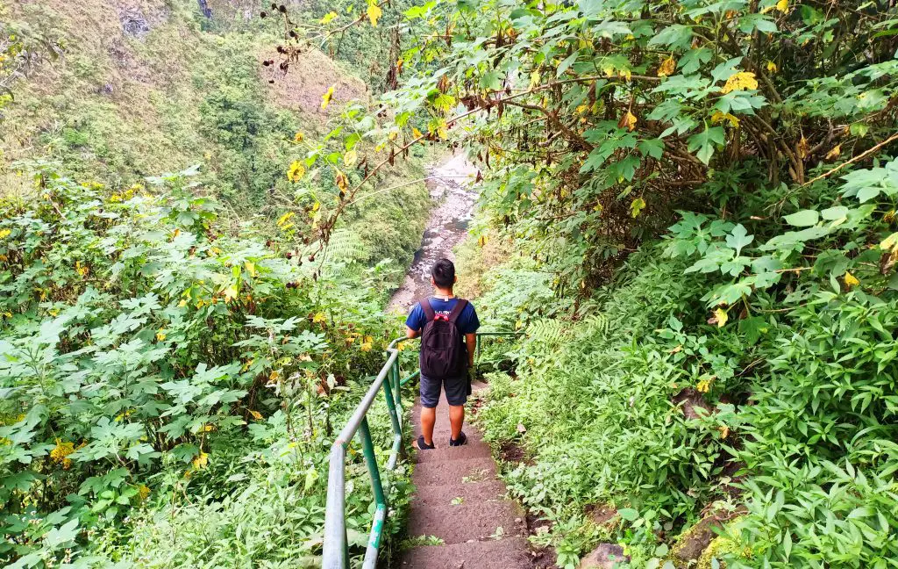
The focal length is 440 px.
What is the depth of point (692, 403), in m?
2.887
